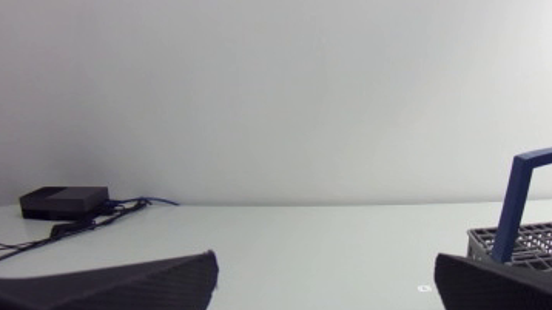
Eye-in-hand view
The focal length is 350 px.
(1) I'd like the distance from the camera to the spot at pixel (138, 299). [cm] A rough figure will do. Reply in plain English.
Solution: The spot at pixel (138, 299) is at a depth of 7 cm.
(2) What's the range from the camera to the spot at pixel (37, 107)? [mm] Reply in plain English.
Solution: The distance from the camera to the spot at pixel (37, 107) is 849 mm.
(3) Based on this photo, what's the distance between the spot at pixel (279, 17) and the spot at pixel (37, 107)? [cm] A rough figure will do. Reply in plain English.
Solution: Measured point to point, the spot at pixel (279, 17) and the spot at pixel (37, 107) are 73 cm apart.
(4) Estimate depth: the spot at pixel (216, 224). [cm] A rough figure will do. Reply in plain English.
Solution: Seen from the camera, the spot at pixel (216, 224) lies at a depth of 70 cm.
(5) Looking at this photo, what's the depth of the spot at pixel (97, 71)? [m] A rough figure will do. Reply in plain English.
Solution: The spot at pixel (97, 71) lies at roughly 0.81 m from the camera.
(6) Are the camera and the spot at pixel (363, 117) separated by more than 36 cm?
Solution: yes
